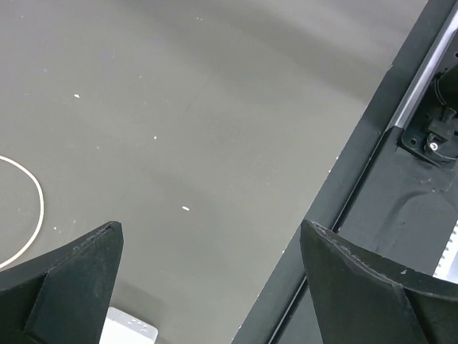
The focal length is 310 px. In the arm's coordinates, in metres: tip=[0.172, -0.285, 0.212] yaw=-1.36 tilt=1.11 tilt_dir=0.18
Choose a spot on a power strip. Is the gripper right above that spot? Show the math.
Power strip: pixel (127, 339)
Going straight down, the gripper lands at: (202, 249)
Gap right in the image ≈ -0.066 m
Gap up in the image ≈ -0.081 m
Image right, in the arm's axes = (cos(yaw), sin(yaw)) = (cos(-1.36), sin(-1.36)) = (0.209, -0.978)
Image up, in the arm's axes = (-sin(yaw), cos(yaw)) = (0.978, 0.209)
Move = gap right × image right + gap up × image up = -0.066 × (0.209, -0.978) + (-0.081) × (0.978, 0.209) = (-0.093, 0.048) m
Goal = tip + move = (0.172, -0.285) + (-0.093, 0.048) = (0.079, -0.237) m
Distance to move = √((-0.093)² + 0.048²) = 0.105 m
Lined up (within 0.02 m)? 0.105 ≥ 0.02, so no
